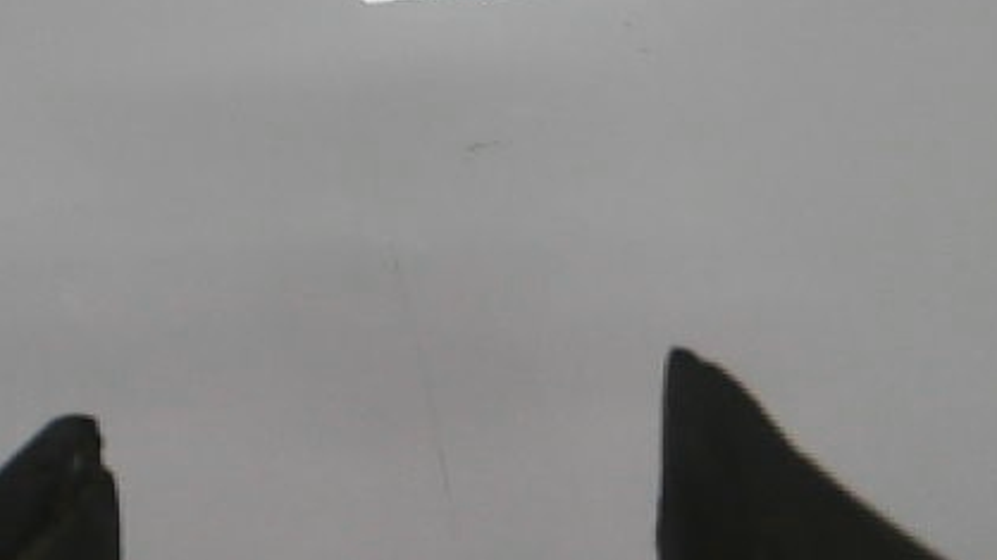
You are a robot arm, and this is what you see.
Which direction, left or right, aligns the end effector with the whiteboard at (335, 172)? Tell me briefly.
To grasp the whiteboard at (335, 172), the jaws have to slide left.
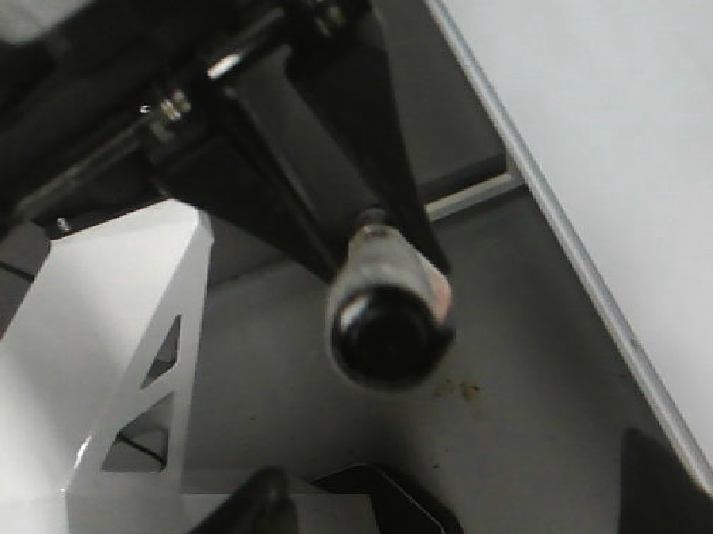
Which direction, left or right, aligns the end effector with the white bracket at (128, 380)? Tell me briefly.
To grasp the white bracket at (128, 380), the jaws have to slide left.
